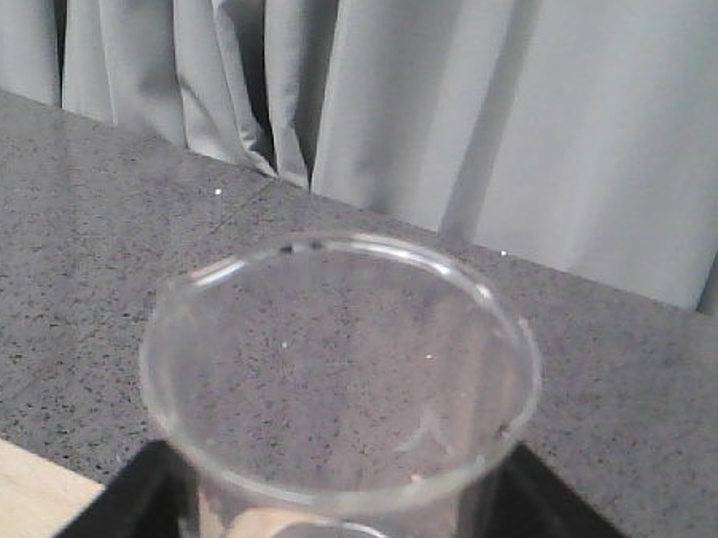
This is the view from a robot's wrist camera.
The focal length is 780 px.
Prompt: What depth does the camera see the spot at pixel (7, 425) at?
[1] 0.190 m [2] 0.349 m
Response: 2

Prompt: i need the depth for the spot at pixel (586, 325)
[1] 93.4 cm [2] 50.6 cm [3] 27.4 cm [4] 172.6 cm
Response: 2

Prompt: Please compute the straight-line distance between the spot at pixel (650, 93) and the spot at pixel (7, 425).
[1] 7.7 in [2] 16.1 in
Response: 2

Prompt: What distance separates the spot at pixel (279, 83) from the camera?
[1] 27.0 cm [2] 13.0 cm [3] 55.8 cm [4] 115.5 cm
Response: 3

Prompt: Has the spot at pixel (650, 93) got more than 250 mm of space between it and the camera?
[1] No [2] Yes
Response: 2

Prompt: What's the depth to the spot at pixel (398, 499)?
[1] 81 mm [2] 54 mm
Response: 1

